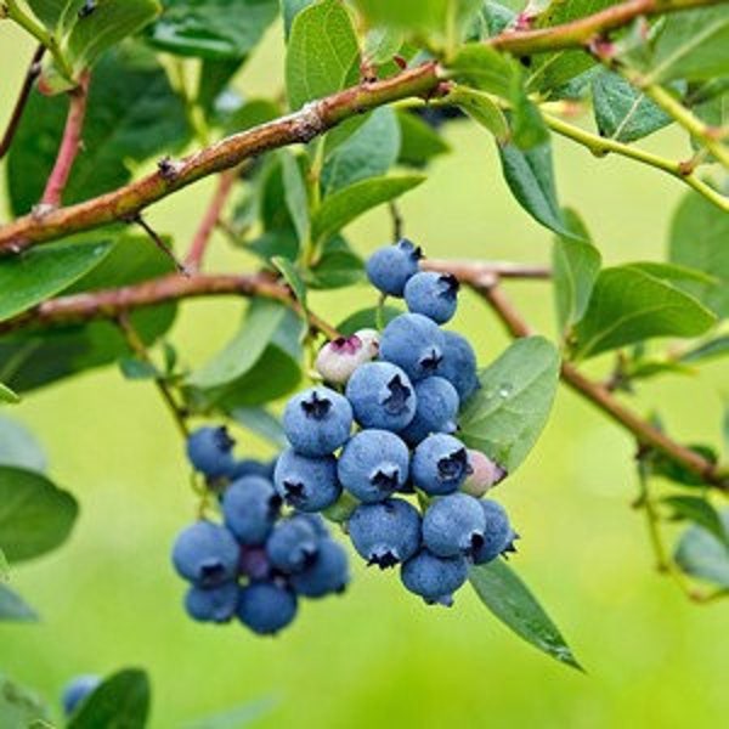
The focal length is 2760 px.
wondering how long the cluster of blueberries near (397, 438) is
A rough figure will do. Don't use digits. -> Seven centimetres
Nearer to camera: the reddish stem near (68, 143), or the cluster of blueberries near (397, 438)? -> The cluster of blueberries
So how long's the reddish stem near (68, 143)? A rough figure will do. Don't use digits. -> Three centimetres
